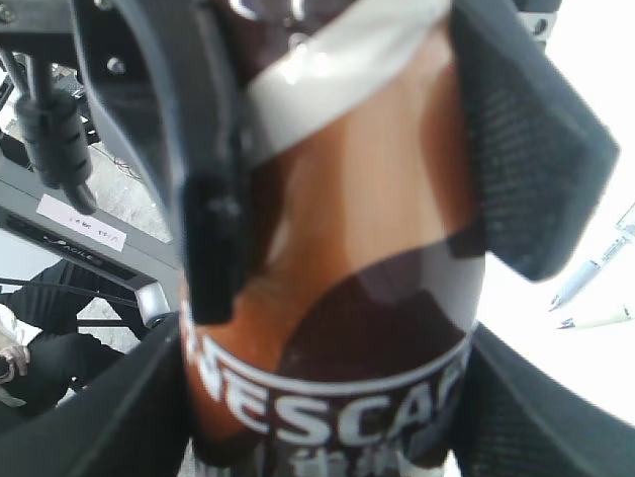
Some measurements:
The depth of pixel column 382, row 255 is 2.8 in.
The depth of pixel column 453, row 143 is 3.0 in.
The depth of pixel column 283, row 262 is 2.8 in.
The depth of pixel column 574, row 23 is 21.8 in.
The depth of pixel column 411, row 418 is 3.4 in.
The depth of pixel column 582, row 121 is 2.7 in.
